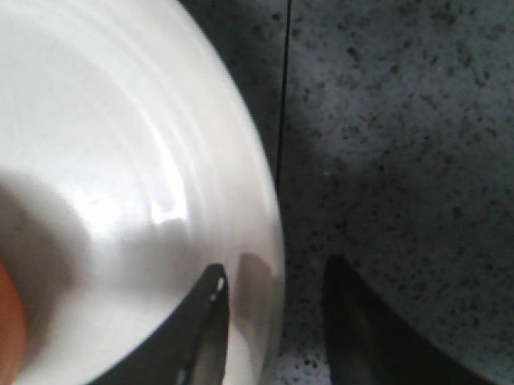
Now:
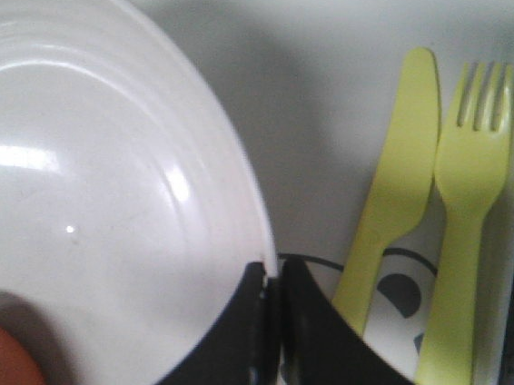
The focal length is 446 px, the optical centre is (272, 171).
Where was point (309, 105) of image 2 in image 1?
out of view
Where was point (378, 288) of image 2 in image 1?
out of view
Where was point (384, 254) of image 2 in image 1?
out of view
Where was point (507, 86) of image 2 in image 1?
out of view
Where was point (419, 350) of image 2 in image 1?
out of view
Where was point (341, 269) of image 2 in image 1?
out of view
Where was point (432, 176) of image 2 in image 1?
out of view
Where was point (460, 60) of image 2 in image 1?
out of view
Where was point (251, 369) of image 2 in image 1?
on the gripper
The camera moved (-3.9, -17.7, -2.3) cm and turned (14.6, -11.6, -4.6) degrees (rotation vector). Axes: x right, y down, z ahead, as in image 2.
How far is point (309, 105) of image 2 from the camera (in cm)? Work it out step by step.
Match in image 1: out of view, so can't triangulate
Depth by eye ≈ 19.9 cm
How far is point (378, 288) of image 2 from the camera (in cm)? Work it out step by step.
Match in image 1: out of view, so can't triangulate
Depth by eye ≈ 17.9 cm
